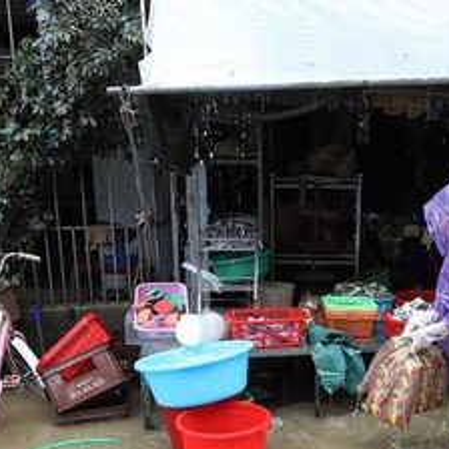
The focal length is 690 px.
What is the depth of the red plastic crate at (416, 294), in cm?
608.2
